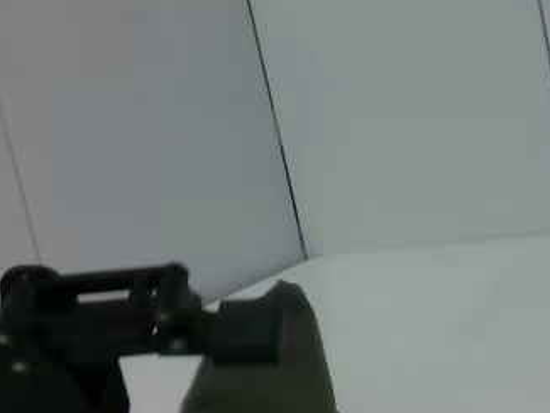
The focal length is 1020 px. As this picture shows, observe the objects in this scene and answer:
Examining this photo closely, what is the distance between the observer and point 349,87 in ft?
4.196

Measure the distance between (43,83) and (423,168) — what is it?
45.7cm

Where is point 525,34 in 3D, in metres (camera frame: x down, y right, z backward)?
(-0.192, 0.279, -1.121)

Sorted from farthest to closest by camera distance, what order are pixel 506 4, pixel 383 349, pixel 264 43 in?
1. pixel 264 43
2. pixel 506 4
3. pixel 383 349

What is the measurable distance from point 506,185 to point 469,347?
427 mm

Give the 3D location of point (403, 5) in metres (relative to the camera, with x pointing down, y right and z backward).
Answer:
(-0.238, 0.152, -1.203)

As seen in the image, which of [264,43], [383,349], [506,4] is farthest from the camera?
[264,43]

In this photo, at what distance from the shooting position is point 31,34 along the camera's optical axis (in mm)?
1083

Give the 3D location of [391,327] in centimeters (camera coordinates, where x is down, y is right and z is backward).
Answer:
(11.0, 10.5, -92.5)

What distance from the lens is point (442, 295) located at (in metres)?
0.995

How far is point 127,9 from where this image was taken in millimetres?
1183

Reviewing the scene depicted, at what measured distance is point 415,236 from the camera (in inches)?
50.35

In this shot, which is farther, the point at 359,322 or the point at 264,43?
the point at 264,43

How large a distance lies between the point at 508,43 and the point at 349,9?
0.214 meters

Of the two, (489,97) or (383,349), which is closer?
(383,349)

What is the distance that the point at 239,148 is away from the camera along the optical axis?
1.306 meters

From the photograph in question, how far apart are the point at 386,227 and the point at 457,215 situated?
0.105 m

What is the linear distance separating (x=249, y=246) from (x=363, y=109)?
227mm

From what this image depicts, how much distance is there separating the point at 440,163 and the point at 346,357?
436mm

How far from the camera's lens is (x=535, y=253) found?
1092 millimetres

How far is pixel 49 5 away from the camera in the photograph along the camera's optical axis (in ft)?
3.614

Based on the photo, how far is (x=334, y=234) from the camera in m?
1.356

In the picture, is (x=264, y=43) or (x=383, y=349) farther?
(x=264, y=43)
